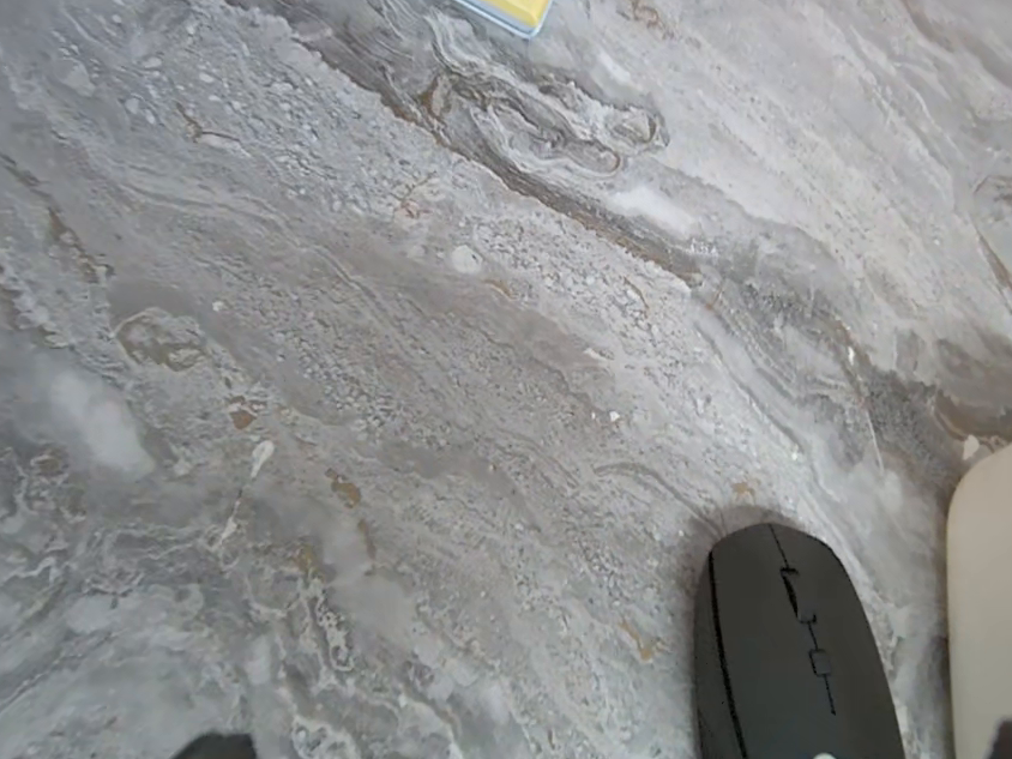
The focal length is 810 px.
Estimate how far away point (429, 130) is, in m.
0.287
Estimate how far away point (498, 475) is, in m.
0.245
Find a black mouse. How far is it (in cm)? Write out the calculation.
Location: (791, 693)
Endpoints: (698, 732), (892, 704)
Apparent span = sqrt((892 - 698)^2 + (732 - 704)^2) = 196 px
Real span ≈ 5.7 cm
Distance from the camera = focal length * real span / apparent span = 810 * 5.7 / 196 = 23.6 cm
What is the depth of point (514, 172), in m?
0.294
